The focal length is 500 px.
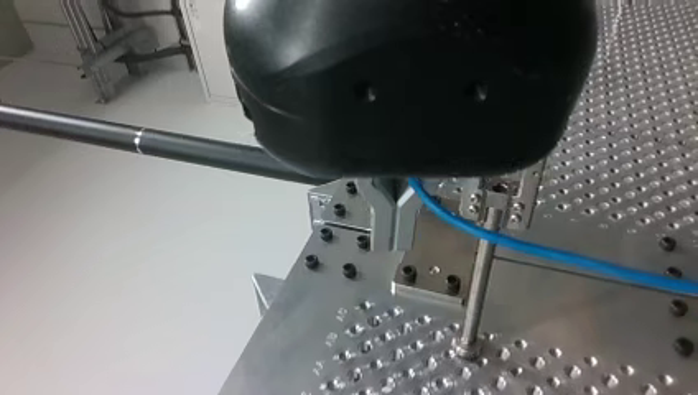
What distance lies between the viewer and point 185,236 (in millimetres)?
1429

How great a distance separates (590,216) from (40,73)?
8.103ft

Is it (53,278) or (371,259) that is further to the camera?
(53,278)

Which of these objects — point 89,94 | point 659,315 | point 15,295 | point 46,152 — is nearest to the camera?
point 659,315

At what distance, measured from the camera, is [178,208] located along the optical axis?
4.993ft

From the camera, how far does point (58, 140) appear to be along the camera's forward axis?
183.8 centimetres

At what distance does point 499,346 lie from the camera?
31.2 centimetres

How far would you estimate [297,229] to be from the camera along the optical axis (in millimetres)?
1429

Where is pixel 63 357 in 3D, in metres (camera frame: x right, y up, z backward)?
(-0.666, -0.344, -1.154)

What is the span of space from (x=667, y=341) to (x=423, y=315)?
0.149m

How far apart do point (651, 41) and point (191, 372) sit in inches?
41.24

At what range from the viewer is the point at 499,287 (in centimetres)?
34.7

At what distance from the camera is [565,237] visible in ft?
1.243

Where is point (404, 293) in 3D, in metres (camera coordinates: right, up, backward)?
(0.035, -0.059, -0.347)

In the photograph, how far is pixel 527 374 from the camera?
0.297 meters

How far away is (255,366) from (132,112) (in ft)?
5.987

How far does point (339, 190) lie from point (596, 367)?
0.237 metres

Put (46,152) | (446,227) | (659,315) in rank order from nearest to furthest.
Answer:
(659,315) → (446,227) → (46,152)

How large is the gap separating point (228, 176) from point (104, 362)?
0.677 m

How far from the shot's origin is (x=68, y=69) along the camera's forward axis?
2.210 metres

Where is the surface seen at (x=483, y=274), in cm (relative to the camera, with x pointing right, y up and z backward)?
(6.9, -3.5, -26.6)

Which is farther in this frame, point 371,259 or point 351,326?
point 371,259
